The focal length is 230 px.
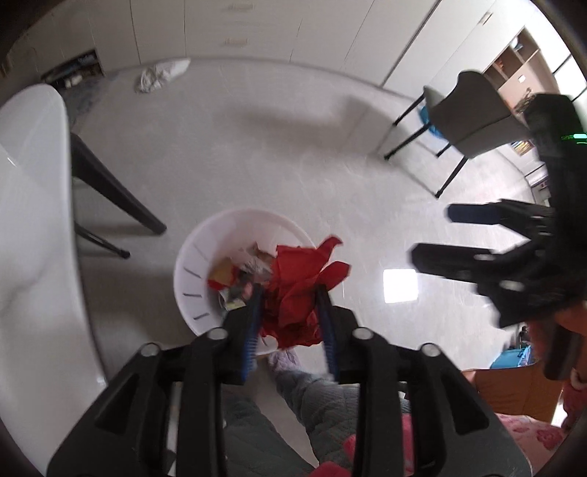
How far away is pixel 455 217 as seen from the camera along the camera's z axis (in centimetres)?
18.2

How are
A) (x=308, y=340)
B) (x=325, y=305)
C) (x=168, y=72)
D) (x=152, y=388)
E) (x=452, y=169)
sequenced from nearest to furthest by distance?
(x=152, y=388)
(x=325, y=305)
(x=308, y=340)
(x=168, y=72)
(x=452, y=169)

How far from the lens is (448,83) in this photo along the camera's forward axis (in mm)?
1240

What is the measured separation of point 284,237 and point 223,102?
109.6cm

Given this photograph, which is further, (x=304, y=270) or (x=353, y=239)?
(x=353, y=239)

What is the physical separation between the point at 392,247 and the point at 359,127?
779 millimetres

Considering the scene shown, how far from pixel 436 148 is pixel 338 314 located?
1.94 meters

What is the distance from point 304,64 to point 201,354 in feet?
6.10

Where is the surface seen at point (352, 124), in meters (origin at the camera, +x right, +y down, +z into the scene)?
(0.402, -0.724, 1.263)

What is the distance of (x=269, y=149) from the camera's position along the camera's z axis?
108.1cm

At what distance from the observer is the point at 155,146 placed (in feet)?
3.14

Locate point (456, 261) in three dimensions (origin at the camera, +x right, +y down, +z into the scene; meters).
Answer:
(0.106, 0.014, 0.114)

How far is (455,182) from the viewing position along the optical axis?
137.5 centimetres

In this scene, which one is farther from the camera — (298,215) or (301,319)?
(298,215)

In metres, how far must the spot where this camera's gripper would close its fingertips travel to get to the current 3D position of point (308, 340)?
0.03

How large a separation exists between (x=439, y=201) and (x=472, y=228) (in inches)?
16.56

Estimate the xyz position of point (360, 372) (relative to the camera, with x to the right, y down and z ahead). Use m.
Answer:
(0.025, 0.046, 0.065)

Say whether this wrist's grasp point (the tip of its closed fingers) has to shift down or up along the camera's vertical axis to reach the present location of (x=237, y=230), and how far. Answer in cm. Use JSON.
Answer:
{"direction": "up", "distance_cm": 5.1}

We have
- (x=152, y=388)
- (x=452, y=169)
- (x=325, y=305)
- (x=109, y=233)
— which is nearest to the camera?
(x=152, y=388)

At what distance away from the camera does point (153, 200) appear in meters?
0.89

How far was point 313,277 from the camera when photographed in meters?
0.13

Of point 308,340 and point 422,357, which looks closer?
point 422,357

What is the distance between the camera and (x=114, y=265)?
776 mm

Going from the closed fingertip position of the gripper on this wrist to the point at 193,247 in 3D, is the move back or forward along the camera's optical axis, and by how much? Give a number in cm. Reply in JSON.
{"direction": "forward", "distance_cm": 24.0}

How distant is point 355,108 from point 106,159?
1.58 metres

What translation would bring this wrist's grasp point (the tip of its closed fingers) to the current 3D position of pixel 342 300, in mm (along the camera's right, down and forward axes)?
(236, 234, 821)

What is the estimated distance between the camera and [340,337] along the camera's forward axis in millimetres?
80
